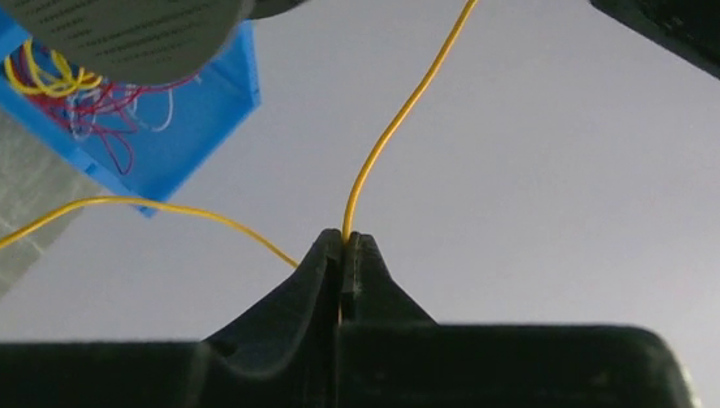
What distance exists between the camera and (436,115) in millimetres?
712

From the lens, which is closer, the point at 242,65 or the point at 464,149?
the point at 242,65

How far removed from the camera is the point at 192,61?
7.23 inches

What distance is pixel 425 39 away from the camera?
2.365ft

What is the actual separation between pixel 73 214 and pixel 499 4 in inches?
23.28

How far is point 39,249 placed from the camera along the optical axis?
0.648 meters

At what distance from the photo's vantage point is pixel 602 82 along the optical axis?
0.732m

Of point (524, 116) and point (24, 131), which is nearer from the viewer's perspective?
point (24, 131)

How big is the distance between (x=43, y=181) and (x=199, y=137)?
16.4 centimetres

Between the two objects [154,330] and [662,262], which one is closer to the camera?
[154,330]

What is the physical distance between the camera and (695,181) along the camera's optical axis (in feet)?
2.384

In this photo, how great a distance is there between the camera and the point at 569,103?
726 mm

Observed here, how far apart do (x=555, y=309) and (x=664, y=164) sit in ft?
0.792

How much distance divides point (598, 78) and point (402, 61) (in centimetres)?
26.2

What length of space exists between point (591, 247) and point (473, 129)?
0.210 m

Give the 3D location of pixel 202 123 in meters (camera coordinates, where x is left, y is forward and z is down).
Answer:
(0.147, 0.526, -0.076)

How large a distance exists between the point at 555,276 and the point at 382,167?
10.01 inches

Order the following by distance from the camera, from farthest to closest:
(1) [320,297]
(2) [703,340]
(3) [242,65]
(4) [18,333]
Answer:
(2) [703,340] > (4) [18,333] > (3) [242,65] > (1) [320,297]

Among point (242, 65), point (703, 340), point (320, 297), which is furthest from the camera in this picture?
point (703, 340)

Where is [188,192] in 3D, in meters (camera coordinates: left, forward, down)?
(0.206, 0.683, -0.015)

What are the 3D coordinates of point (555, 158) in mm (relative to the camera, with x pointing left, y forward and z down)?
(-251, 717, -59)

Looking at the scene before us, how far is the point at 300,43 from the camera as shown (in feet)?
2.327

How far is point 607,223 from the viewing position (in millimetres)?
713
